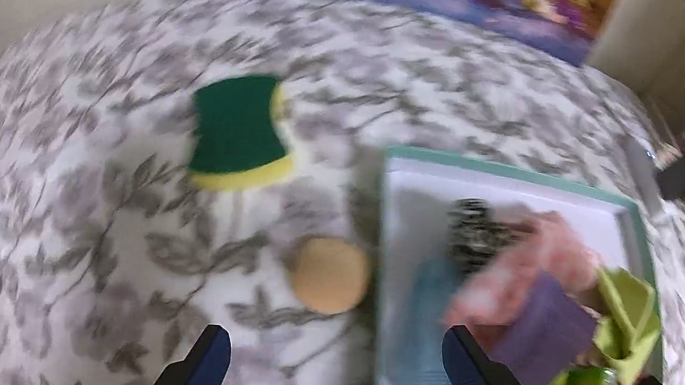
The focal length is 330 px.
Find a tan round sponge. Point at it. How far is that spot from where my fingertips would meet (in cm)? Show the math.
Where the fingertips would meet: at (333, 328), depth ≈ 13.1 cm
Tan round sponge: at (330, 274), depth ≈ 20.8 cm
Ahead = object depth - fingertip depth = 20.8 - 13.1 = 7.7 cm
Right of the fingertips ≈ -0.2 cm
Down from the fingertips ≈ -1.4 cm
Total distance = sqrt(ahead^2 + right^2 + down^2) = sqrt(7.7^2 + (-0.2)^2 + (-1.4)^2) = 7.8 cm
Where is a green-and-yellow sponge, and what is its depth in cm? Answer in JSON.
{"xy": [241, 150], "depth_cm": 22.4}
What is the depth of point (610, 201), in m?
0.255
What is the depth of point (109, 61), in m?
0.299
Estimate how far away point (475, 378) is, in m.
0.082
